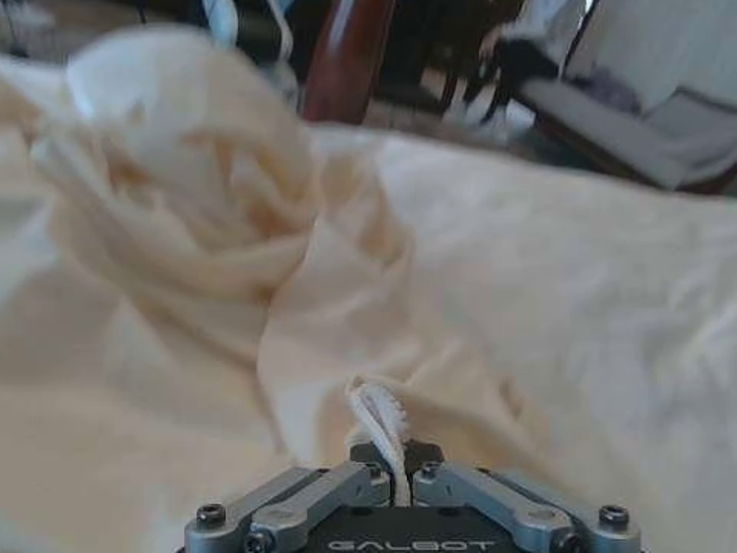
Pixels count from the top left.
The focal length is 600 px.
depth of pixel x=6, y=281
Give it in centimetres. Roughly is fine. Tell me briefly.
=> The camera is separated from pixel x=6, y=281 by 29 centimetres.
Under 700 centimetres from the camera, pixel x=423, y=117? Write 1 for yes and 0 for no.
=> 1
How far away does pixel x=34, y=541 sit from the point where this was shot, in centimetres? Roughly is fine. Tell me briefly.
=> The estimated depth of pixel x=34, y=541 from the camera is 20 centimetres.
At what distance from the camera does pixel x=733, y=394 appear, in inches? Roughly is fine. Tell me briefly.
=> The range from the camera to pixel x=733, y=394 is 20 inches.
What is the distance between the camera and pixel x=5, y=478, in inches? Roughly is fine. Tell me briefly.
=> The z-distance from the camera to pixel x=5, y=478 is 9 inches.
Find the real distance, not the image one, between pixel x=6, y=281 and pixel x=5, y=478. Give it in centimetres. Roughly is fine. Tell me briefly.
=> The actual distance between pixel x=6, y=281 and pixel x=5, y=478 is close to 11 centimetres.
